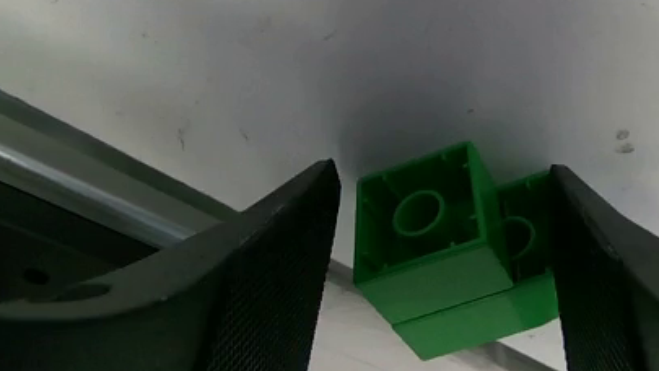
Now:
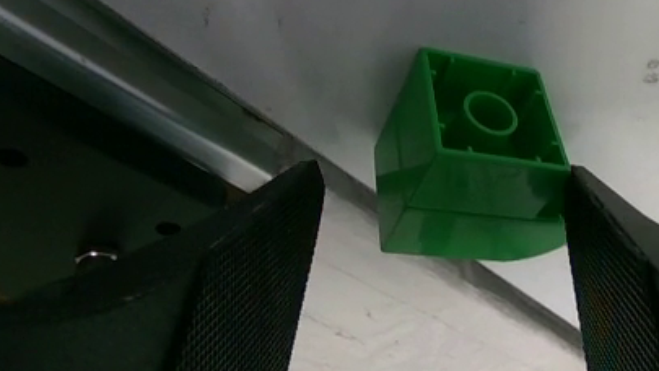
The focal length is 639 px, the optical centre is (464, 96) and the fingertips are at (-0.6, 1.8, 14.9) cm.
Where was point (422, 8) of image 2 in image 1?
[372, 108]
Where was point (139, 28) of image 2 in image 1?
[128, 154]
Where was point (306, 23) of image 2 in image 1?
[270, 134]
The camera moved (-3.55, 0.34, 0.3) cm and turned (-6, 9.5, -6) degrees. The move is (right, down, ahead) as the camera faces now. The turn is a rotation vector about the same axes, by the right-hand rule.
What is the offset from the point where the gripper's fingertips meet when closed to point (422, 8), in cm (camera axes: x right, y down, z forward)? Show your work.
Match in image 1: (372, 108)
Lens distortion: small
Corrected for the turn = (372, 108) rotated by (6, -9.5, 6) degrees = (262, 24)
Shift in x = 262 - 422 = -160 px
Pixels from centre = 262 - 464 = -202 px
Depth = (focal length * move right - pixels from centre * move ahead) / shift = (639 * (-3.55) - (-202) * 0.3) / (-160) = (-2268.45 - (-60.6)) / (-160) = -2207.85 / (-160) = 13.8 cm
Right of the camera = (x - centre x) * depth / focal length = (422 - 464) * 13.8 / 639 = -0.9 cm
Down from the camera = (y - centre y) * depth / focal length = (8 - 96) * 13.8 / 639 = -1.9 cm
From the fingertips = (right, down, depth) - fingertips = (-0.9, -1.9, 13.8) - (-0.6, 1.8, 14.9) = (-0.3, -3.7, -1.1) cm
Between the fingers? no
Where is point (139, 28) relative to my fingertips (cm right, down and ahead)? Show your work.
Match in image 1: (128, 154)
Lens distortion: small
Corrected for the turn = (128, 154) rotated by (6, -9.5, 6) degrees = (-22, 44)
Shift in x = -22 - 139 = -161 px
Pixels from centre = -22 - 464 = -486 px
Depth = (focal length * move right - pixels from centre * move ahead) / shift = (639 * (-3.55) - (-486) * 0.3) / (-161) = (-2268.45 - (-145.8)) / (-161) = -2122.65 / (-161) = 13.2 cm
Right of the camera = (x - centre x) * depth / focal length = (139 - 464) * 13.2 / 639 = -6.7 cm
Down from the camera = (y - centre y) * depth / focal length = (28 - 96) * 13.2 / 639 = -1.4 cm
From the fingertips = (right, down, depth) - fingertips = (-6.7, -1.4, 13.2) - (-0.6, 1.8, 14.9) = (-6.1, -3.2, -1.7) cm
Between the fingers? no
